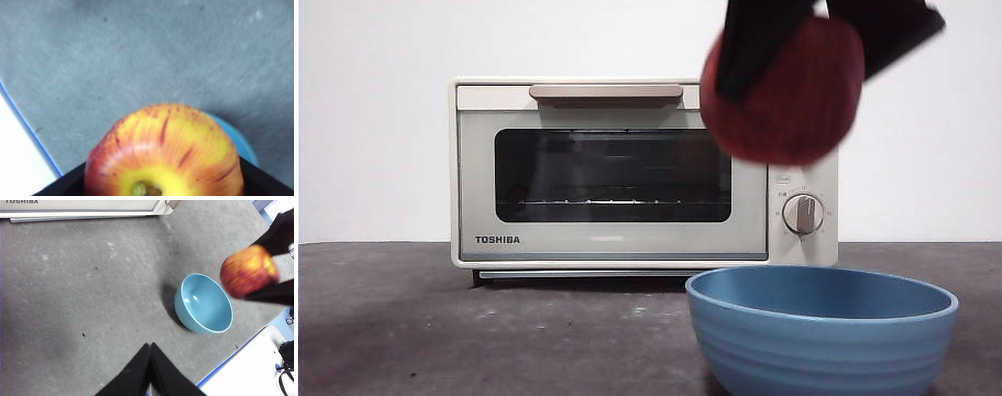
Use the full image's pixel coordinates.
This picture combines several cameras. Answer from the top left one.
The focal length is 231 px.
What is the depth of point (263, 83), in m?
0.267
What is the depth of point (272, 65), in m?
0.270
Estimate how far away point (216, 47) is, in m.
0.279
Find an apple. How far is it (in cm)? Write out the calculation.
Pixel: (164, 170)
Endpoints: (86, 167), (240, 167)
Size in the image = 240 - 86 = 154 px
Physical size ≈ 6.2 cm
Depth = focal length * physical size / size in the image = 231 * 6.2 / 154 = 9.3 cm
